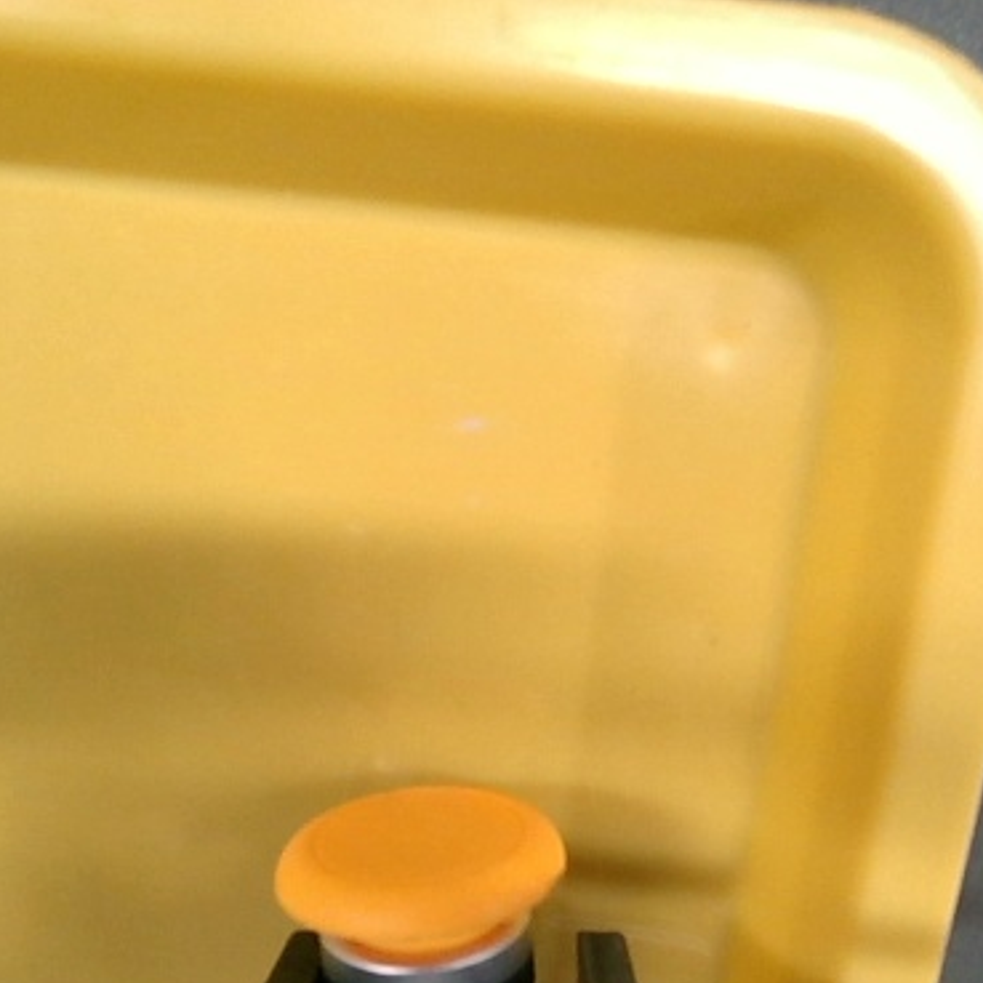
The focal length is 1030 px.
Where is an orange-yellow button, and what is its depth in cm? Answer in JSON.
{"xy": [408, 875], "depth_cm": 12.9}
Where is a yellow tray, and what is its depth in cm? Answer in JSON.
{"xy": [203, 422], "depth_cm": 15.9}
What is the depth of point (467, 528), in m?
0.16
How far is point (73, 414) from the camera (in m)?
0.16
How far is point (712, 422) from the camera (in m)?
0.16
